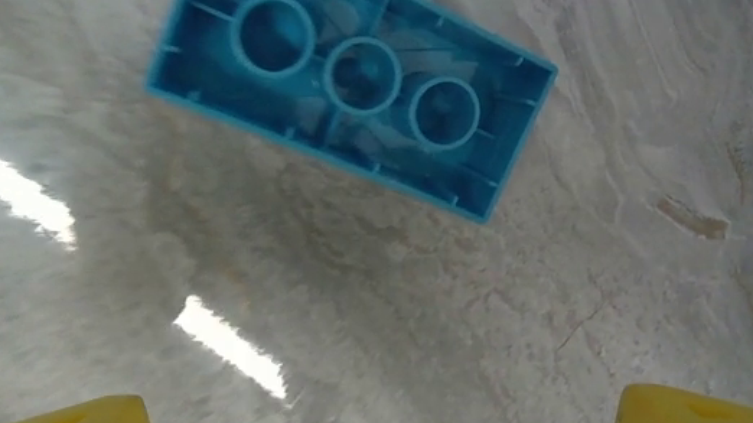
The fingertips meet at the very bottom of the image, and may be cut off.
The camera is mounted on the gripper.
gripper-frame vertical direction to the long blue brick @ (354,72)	up
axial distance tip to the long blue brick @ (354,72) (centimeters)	3.0
